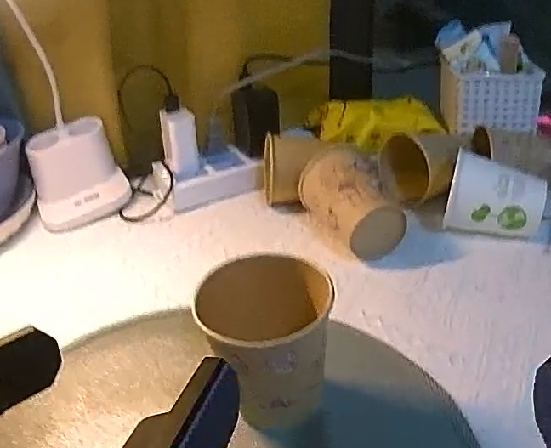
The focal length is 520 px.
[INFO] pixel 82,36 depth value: 48.8 centimeters
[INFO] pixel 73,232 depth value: 50.2 centimeters
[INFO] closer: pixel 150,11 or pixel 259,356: Pixel 259,356
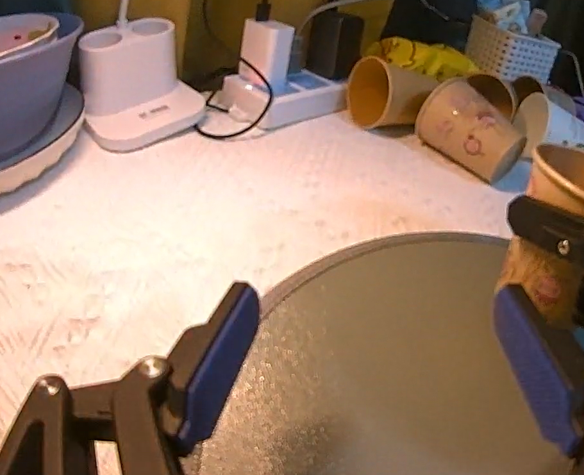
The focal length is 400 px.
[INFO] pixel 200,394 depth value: 8.2 centimeters
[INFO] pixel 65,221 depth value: 22.0 centimeters
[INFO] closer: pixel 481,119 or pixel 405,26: Pixel 481,119
